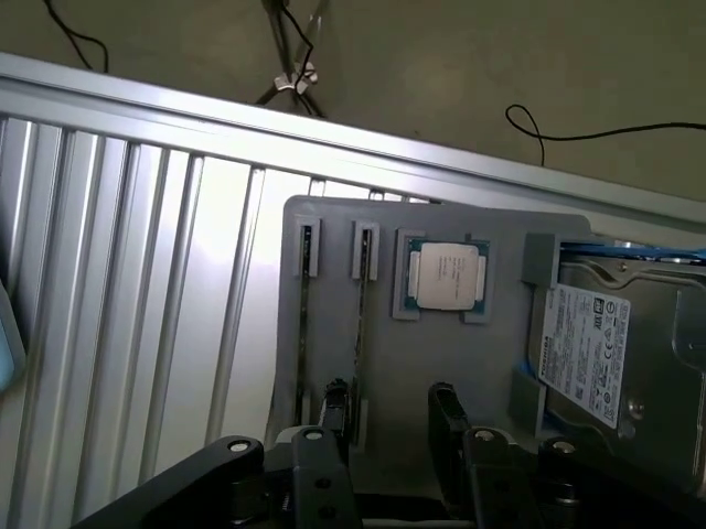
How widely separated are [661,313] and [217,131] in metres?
0.26

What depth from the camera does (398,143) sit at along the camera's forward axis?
283 millimetres

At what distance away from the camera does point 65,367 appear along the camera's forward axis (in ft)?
0.92

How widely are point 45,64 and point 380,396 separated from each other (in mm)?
295

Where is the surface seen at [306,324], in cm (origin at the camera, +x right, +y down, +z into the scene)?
(-3.0, 3.6, 28.1)

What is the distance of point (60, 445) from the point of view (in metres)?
0.29

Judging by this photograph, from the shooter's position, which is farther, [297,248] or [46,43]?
[46,43]

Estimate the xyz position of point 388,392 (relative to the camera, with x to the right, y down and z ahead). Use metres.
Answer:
(0.024, 0.082, 0.290)

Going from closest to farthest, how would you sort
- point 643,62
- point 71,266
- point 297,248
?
point 297,248
point 71,266
point 643,62

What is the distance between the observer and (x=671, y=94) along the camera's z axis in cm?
116.3

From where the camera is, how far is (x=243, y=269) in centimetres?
28.7

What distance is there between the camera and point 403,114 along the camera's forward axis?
1097 millimetres

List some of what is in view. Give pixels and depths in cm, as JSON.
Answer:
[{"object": "grey holder tray", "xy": [474, 363], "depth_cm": 29.3}, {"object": "hard drive", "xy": [596, 352], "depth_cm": 21.7}, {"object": "square silver processor", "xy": [447, 276], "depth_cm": 27.3}]

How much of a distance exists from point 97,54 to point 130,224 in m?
1.01

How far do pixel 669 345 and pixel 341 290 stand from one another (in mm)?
174

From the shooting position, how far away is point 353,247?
27.8cm

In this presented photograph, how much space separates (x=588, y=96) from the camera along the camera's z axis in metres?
1.15

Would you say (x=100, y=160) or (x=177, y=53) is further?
(x=177, y=53)
